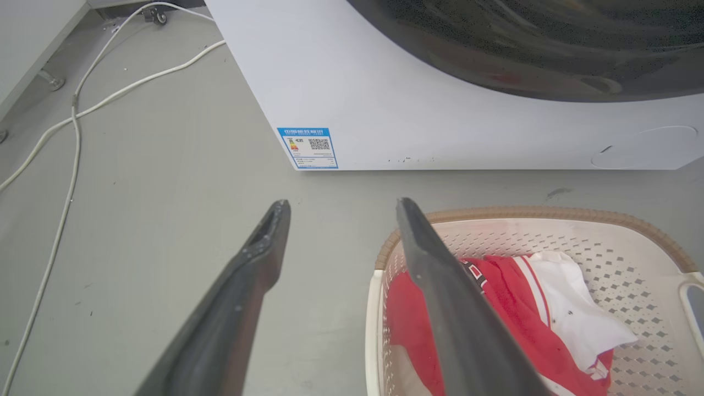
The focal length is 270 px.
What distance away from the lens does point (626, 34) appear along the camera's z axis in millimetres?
177

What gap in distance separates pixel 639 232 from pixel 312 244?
1.313 ft

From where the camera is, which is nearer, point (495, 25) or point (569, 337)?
point (495, 25)

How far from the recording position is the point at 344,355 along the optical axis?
365mm

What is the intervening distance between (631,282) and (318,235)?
1.304ft

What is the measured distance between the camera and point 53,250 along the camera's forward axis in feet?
1.63

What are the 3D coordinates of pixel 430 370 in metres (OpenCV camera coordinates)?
(0.092, 0.210, 0.306)

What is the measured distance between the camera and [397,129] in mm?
348

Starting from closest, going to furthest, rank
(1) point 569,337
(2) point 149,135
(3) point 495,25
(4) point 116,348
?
(3) point 495,25 → (1) point 569,337 → (4) point 116,348 → (2) point 149,135

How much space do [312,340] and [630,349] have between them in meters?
0.38

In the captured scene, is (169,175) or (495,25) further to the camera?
(169,175)

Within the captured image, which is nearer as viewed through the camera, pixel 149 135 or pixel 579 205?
pixel 579 205

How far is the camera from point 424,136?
0.36 m

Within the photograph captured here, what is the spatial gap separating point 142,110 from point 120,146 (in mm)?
103

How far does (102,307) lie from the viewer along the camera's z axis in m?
0.44

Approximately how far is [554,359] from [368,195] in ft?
1.03

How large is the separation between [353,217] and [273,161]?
199 mm

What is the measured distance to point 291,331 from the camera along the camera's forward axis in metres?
0.39

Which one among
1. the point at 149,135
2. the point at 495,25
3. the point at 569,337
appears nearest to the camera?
the point at 495,25

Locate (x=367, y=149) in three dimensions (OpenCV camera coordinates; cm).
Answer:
(2.4, -5.8, 39.7)

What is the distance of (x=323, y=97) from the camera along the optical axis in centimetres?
30.5

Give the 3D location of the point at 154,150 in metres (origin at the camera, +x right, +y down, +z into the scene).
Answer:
(-0.429, -0.083, 0.577)

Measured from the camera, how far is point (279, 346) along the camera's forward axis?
381 mm
